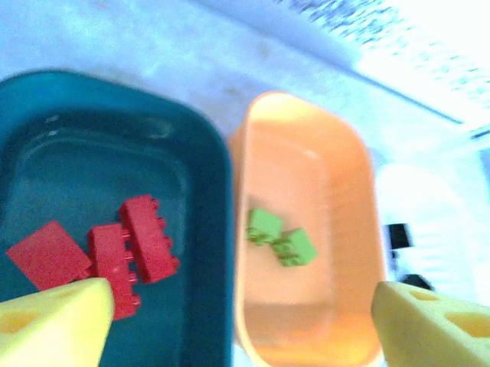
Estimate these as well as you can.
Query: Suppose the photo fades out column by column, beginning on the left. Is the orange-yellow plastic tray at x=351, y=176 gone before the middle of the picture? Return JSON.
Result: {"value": "no"}
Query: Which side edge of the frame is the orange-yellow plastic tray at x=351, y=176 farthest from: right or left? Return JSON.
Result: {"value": "left"}
